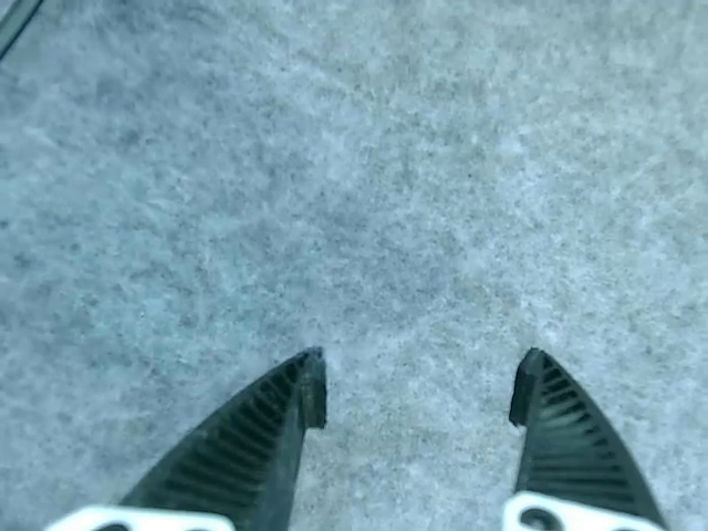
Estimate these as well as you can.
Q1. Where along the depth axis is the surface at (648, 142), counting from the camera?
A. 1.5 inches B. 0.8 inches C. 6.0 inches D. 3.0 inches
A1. C

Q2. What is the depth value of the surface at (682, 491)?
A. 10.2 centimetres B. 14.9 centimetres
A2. B

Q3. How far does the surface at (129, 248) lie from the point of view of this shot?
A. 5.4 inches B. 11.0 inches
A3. A

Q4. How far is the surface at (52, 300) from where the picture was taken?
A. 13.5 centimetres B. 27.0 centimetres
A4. A

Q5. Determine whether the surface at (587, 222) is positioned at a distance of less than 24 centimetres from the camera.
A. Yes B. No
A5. A

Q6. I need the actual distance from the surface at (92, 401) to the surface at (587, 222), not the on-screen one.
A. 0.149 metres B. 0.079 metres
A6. A

